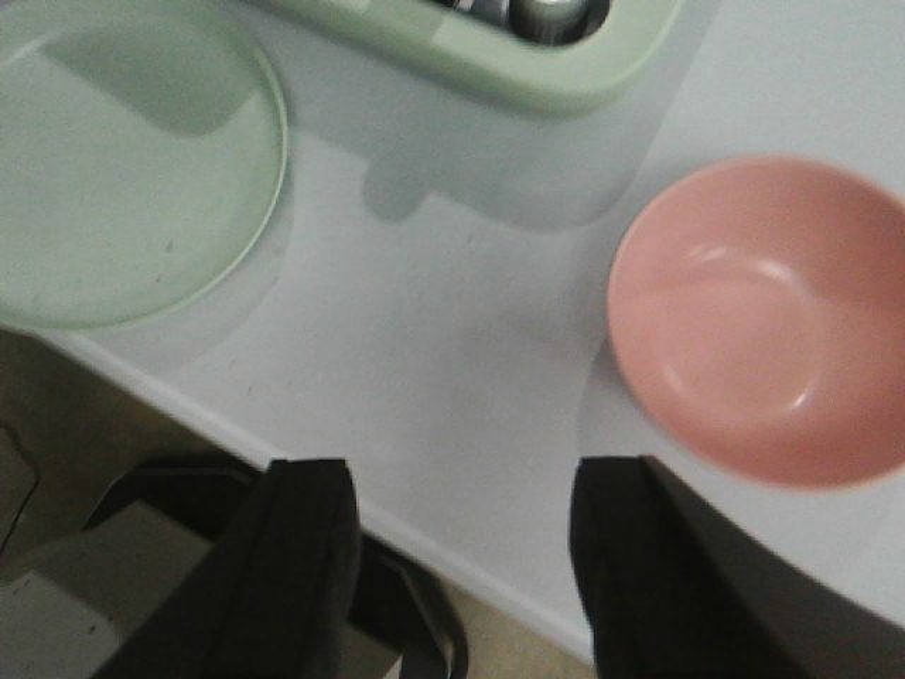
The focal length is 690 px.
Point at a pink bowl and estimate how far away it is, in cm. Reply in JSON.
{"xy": [755, 303], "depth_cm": 31.1}
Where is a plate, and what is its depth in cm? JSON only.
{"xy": [143, 109], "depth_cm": 34.9}
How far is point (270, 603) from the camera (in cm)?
7.9
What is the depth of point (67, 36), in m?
0.358
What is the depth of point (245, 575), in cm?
8.4
